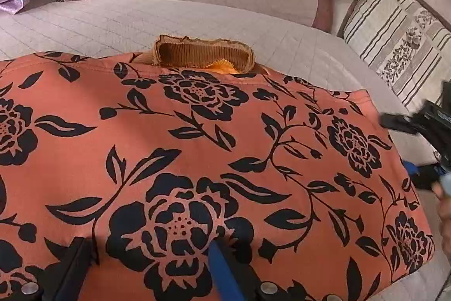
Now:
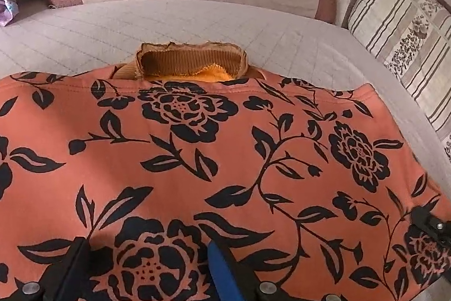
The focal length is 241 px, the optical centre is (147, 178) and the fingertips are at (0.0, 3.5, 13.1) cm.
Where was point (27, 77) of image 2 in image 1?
[52, 55]
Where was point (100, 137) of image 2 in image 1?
[129, 107]
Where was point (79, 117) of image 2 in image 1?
[105, 91]
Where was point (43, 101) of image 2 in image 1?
[70, 76]
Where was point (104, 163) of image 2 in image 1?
[135, 127]
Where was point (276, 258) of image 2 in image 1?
[294, 218]
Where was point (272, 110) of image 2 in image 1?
[278, 102]
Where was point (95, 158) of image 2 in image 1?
[125, 123]
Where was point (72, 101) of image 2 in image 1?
[97, 78]
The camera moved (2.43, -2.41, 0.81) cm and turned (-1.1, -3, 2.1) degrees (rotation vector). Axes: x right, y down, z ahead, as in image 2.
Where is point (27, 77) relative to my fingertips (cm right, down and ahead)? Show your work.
Same point in image 1: (52, 55)
Lens distortion: too large to triangulate
Depth ≈ 18.5 cm
Right of the camera ≈ -10.9 cm
Down from the camera ≈ -9.2 cm
Offset = (right, down, depth) − fingertips = (-10.9, -9.2, 18.5) − (0.0, 3.5, 13.1) = (-10.9, -12.7, 5.4) cm
Between the fingers? no
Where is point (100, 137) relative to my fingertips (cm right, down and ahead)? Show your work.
Same point in image 1: (129, 107)
Lens distortion: small
Without the rotation = (129, 107) rotated by (1.1, 3, -2.1) degrees = (139, 103)
Disparity in x = 139 − 100 = 39 px
Pixels from centre = 139 − 147 = -8 px
Depth = (focal length × move right − pixels from centre × move ahead) / disparity = (241 × 2.43 − (-8) × 0.81) / 39 = (585.63 − (-6.48)) / 39 = 592.11 / 39 = 15.2 cm
Right of the camera = (x − centre x) × depth / focal length = (100 − 147) × 15.2 / 241 = -3.0 cm
Down from the camera = (y − centre y) × depth / focal length = (137 − 178) × 15.2 / 241 = -2.6 cm
Offset = (right, down, depth) − fingertips = (-3.0, -2.6, 15.2) − (0.0, 3.5, 13.1) = (-3.0, -6.1, 2.1) cm
Between the fingers? no
